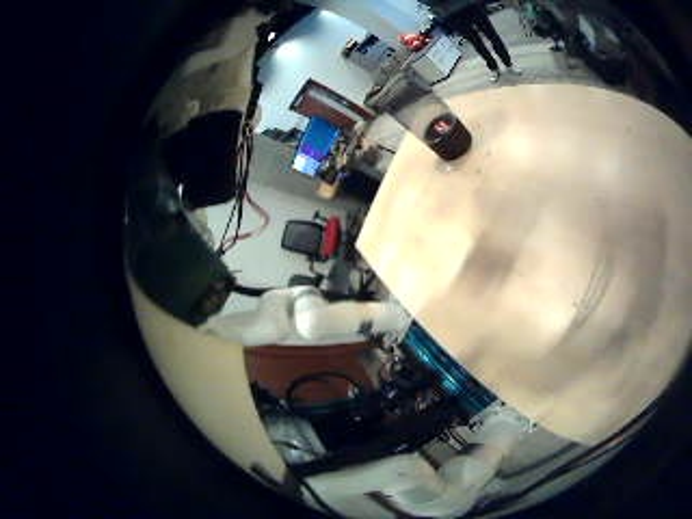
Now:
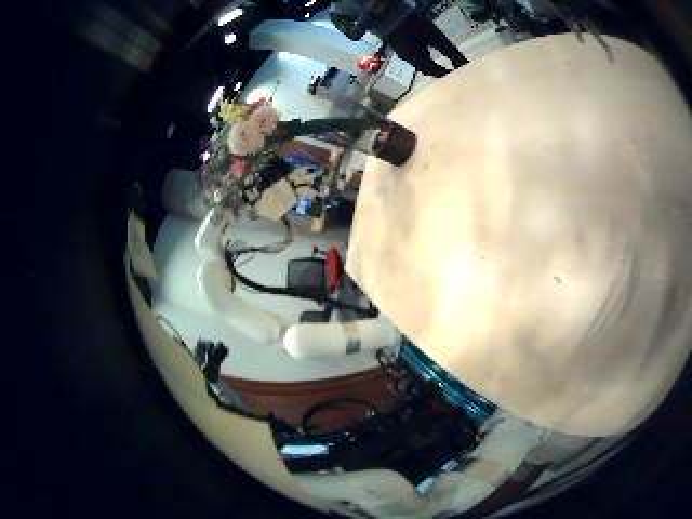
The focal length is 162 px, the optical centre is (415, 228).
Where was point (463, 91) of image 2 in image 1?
[530, 110]
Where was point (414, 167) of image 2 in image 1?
[464, 168]
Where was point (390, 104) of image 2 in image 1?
[425, 87]
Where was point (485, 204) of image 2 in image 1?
[533, 228]
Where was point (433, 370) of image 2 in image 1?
[439, 361]
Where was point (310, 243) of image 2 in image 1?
[312, 206]
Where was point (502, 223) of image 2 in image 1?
[544, 249]
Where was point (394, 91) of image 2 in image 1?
[431, 75]
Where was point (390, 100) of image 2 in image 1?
[425, 83]
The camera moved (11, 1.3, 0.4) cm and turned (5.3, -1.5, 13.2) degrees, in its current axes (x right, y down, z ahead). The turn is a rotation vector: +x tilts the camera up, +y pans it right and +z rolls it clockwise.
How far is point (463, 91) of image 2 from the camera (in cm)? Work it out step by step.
Same point in image 1: (530, 110)
Lens distortion: too large to triangulate
Depth by eye ≈ 32.3 cm
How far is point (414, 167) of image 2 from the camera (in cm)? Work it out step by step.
Same point in image 1: (464, 168)
Lens distortion: small
Corrected for the turn = (464, 168) rotated by (-5.3, 1.5, -13.2) degrees = (454, 174)
Disparity in x = 454 − 414 = 40 px
Pixels from centre = 454 − 415 = 39 px
Depth = (focal length × move right − pixels from centre × move ahead) / disparity = (162 × 11 − 39 × 0.4) / 40 = (1782 − 15.6) / 40 = 1766.4 / 40 = 44.2 cm
